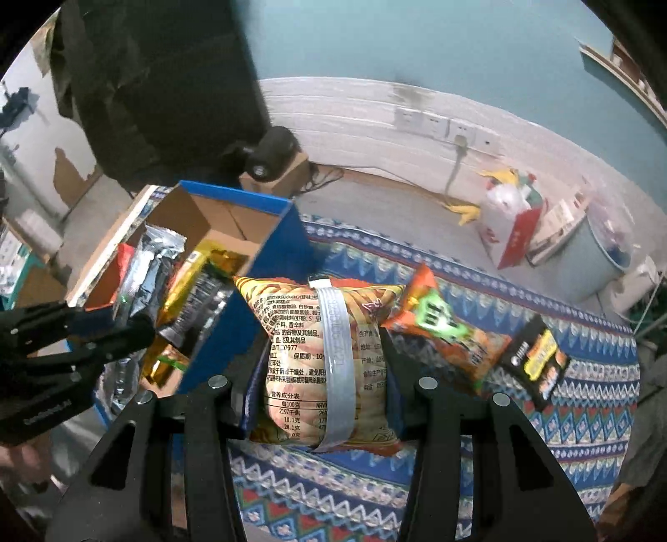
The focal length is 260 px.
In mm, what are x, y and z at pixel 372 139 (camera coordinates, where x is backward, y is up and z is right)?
(-796, 449, 173)

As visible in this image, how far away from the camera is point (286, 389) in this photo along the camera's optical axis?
0.08m

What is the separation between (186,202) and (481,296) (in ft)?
1.48

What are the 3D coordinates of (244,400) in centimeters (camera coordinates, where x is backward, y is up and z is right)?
(-7.1, -4.1, -2.5)

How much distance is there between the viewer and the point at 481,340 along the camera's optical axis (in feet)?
0.73

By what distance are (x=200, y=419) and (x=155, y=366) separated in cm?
28.7

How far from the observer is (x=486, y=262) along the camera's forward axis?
0.72 m

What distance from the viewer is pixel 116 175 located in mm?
651

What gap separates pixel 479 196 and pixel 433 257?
65.2 cm

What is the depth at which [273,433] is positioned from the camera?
8.0cm

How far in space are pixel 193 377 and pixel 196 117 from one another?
75.5 cm

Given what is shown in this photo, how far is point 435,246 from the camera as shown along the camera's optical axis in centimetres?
77.9

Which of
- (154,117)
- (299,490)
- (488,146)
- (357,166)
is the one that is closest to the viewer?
(299,490)

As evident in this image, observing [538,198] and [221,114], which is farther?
[221,114]

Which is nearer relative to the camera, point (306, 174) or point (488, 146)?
point (488, 146)

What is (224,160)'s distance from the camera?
808 millimetres

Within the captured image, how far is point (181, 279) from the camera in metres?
0.29

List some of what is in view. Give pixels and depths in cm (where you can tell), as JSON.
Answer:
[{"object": "red-white bag", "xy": [512, 225], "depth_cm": 52.7}, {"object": "blue patterned cloth", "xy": [583, 416]}, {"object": "orange-green bag", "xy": [438, 325], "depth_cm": 23.1}, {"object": "yellow-orange snack bag", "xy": [320, 359], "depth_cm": 8.5}, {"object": "grey bin", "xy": [596, 254]}, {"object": "black-yellow packet", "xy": [537, 359]}]
